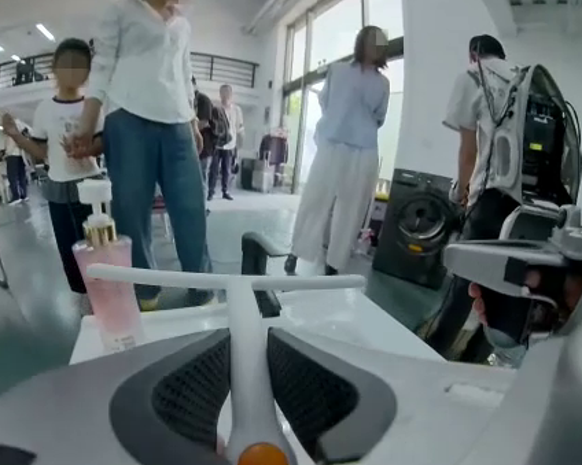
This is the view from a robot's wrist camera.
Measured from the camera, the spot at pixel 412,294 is 146 cm away.
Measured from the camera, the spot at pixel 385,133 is 262 cm away.
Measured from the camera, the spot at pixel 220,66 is 400 cm away.
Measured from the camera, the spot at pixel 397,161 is 222 cm away.
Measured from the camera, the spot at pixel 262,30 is 395 cm away.
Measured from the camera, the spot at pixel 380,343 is 37 cm away.
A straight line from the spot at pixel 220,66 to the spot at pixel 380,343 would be 586 cm long.
